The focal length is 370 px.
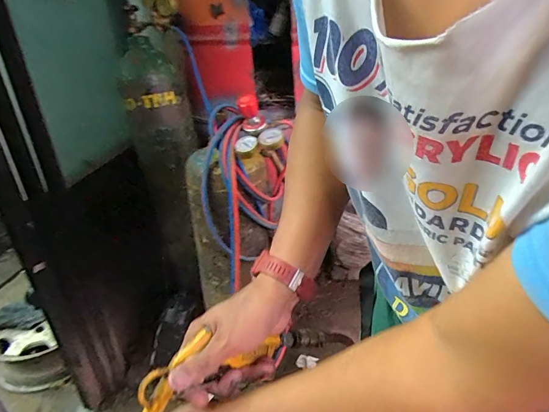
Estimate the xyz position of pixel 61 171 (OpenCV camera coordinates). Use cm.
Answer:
(-66.3, -10.7, 121.7)

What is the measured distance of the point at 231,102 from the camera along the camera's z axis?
1.17 m

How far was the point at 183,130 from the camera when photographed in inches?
55.39

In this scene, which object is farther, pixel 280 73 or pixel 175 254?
pixel 175 254

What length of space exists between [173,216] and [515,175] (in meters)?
1.45

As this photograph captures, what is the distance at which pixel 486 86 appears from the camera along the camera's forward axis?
0.606ft

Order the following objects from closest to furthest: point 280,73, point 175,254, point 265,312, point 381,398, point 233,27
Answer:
point 381,398 < point 265,312 < point 233,27 < point 280,73 < point 175,254

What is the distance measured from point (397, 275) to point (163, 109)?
46.57 inches

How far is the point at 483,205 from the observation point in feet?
0.76

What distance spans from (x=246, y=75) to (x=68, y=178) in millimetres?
673

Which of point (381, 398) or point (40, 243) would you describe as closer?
point (381, 398)

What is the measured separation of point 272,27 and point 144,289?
3.646 feet

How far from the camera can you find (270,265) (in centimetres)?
40.9

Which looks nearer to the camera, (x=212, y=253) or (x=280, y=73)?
(x=212, y=253)

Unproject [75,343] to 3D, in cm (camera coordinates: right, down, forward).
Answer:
(-66.6, 46.3, 130.8)

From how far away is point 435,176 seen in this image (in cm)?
23.3

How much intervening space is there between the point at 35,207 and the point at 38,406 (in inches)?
30.32

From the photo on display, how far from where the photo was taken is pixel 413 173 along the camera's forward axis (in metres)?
0.25

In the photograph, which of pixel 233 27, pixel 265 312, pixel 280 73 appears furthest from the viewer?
pixel 280 73

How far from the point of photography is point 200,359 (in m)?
0.36

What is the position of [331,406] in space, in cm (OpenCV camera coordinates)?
(4.5, 15.7, 29.1)

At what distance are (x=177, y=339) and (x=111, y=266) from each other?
1.169 feet

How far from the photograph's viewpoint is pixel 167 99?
1.33m
